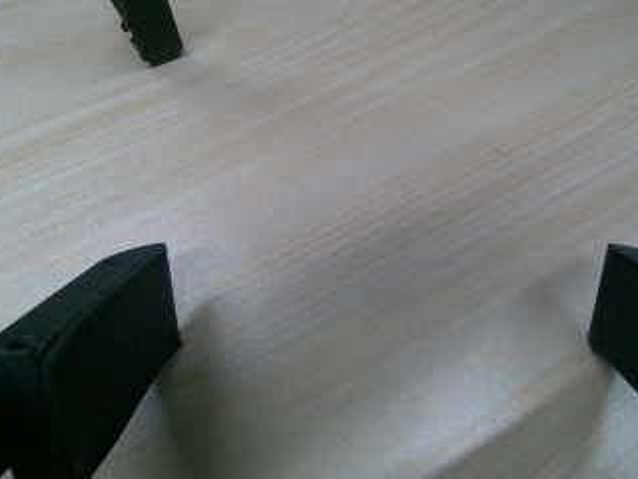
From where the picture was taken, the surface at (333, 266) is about 106 millimeters away.
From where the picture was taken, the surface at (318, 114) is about 127 millimeters away.
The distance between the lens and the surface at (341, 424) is 91 millimeters.
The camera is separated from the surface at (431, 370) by 94 millimeters.
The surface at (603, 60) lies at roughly 131 millimeters from the camera.
